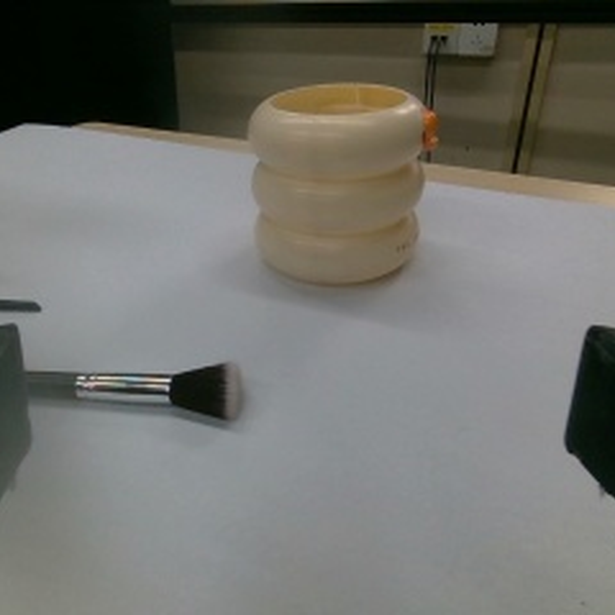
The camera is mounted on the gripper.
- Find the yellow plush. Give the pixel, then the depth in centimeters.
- No yellow plush in view, so I can't say.
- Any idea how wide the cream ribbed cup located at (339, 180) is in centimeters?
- 9.8 cm
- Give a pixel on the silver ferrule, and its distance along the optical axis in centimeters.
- (144, 385), 25.1 cm
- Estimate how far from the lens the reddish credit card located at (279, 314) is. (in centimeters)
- I don't see the reddish credit card anywhere in the frame.
